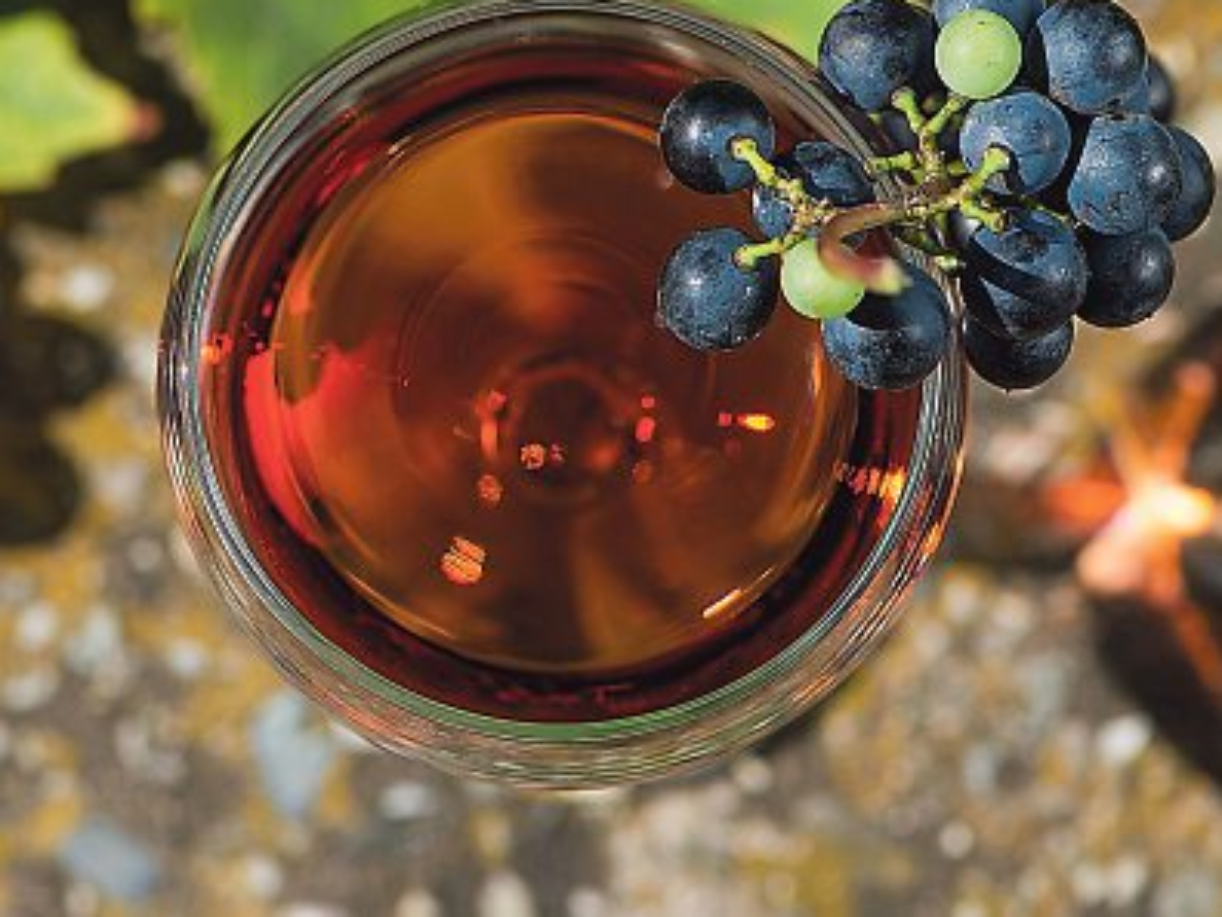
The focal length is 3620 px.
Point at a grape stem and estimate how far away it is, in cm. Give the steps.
Position in the image: (881, 214)
Opposite edges: (735, 251), (1010, 159)
Size in the image = sqrt((1010 - 735)^2 + (251 - 159)^2) = 290 px
Actual size: about 2.2 cm
Distance from the camera = focal length * actual size / size in the image = 3620 * 2.2 / 290 = 27.5 cm
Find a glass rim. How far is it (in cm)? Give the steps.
Position in the image: (232, 538)
Opposite edges: (208, 192), (881, 631)
Size in the image = sqrt((881 - 208)^2 + (631 - 192)^2) = 804 px
Actual size: about 7.1 cm
Distance from the camera = focal length * actual size / size in the image = 3620 * 7.1 / 804 = 32.0 cm
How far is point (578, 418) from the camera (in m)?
0.333
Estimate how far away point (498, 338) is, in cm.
33.4
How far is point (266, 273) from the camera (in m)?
0.327
